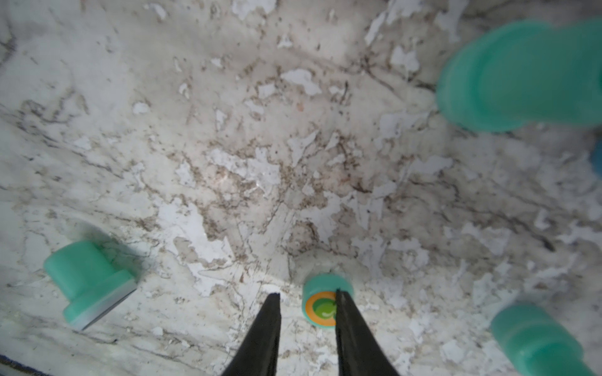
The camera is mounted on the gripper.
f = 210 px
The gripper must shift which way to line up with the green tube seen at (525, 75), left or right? Right, no doubt.
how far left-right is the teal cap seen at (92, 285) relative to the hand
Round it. About 0.10 m left.
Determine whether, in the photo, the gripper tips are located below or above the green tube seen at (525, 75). The gripper tips appear below the green tube seen at (525, 75) in the photo.
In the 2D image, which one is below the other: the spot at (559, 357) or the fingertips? In the 2D image, the spot at (559, 357) is below the fingertips.
